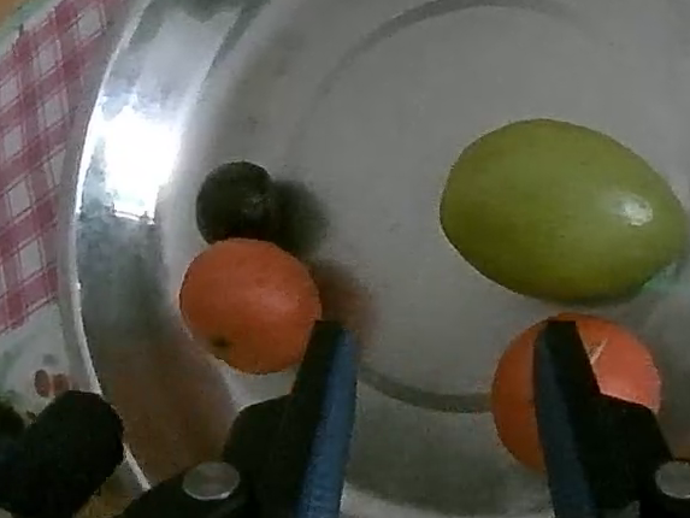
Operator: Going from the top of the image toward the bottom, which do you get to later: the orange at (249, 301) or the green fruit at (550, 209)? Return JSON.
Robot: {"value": "the orange"}
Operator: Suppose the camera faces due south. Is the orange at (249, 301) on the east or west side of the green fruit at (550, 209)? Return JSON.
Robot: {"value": "east"}
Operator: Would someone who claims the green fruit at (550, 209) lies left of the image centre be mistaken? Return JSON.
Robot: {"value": "yes"}
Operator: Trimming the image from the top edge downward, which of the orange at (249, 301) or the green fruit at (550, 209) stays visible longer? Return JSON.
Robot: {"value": "the orange"}
